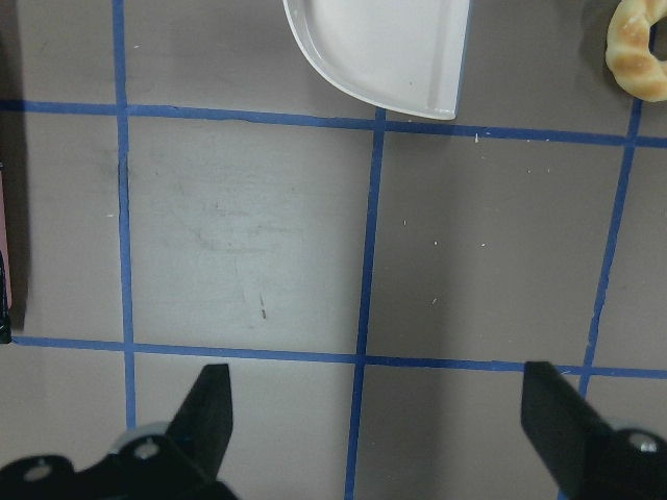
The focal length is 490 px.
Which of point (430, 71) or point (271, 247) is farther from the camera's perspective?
point (271, 247)

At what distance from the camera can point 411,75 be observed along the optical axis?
44.3 centimetres

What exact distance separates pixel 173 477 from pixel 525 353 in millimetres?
484

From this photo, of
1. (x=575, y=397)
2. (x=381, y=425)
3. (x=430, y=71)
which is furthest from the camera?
(x=381, y=425)

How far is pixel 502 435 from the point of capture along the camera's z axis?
532 mm

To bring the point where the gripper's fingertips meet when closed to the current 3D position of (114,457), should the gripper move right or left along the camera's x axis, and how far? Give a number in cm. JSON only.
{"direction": "left", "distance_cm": 5.5}

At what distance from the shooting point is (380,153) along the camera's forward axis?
460 millimetres

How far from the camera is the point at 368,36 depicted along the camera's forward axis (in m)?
0.436

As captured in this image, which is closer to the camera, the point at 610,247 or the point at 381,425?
the point at 610,247

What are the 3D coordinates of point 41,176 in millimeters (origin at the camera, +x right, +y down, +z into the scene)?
(-286, -69, 462)

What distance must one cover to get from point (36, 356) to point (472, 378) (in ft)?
1.498

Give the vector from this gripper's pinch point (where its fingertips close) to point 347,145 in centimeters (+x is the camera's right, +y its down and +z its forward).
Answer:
(-0.6, -13.6, 29.9)

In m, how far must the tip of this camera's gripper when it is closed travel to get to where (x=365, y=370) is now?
0.364

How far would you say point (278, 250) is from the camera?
0.481 m

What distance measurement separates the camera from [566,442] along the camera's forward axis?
0.116m

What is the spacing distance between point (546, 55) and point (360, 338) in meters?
0.321

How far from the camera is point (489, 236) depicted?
0.480m

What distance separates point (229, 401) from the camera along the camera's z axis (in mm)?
143

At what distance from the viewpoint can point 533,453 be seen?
0.538 metres

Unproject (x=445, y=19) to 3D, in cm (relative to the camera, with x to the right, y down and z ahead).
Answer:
(9.2, -20.4, 43.3)

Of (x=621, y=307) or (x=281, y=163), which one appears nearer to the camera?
(x=281, y=163)

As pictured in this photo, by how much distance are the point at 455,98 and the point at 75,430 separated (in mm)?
523

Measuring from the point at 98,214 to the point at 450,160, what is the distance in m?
0.342

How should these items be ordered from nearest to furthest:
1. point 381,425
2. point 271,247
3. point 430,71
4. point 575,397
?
point 575,397 < point 430,71 < point 271,247 < point 381,425

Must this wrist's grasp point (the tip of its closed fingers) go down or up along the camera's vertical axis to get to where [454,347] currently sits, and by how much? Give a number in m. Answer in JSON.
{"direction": "down", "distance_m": 0.064}

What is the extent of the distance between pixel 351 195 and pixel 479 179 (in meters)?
0.123

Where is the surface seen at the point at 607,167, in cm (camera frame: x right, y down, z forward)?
(25.4, -7.8, 46.5)
